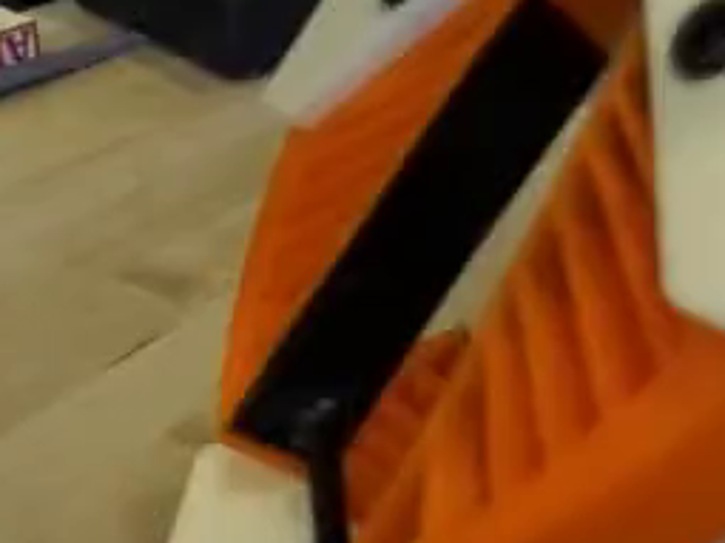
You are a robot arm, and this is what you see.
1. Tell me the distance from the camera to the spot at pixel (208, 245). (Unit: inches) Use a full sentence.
The depth of the spot at pixel (208, 245) is 20.1 inches.
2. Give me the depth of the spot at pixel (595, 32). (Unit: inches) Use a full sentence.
Looking through the camera, the spot at pixel (595, 32) is about 6.4 inches away.
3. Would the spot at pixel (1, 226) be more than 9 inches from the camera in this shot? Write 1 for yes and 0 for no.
1
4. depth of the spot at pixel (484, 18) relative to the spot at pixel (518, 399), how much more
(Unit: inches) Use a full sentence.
Measured from the camera, the spot at pixel (484, 18) sits behind the spot at pixel (518, 399) by 1.5 inches.
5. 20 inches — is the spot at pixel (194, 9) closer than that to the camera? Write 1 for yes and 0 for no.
0
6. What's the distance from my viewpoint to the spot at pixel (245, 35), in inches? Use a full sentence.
The distance from the camera to the spot at pixel (245, 35) is 25.5 inches.
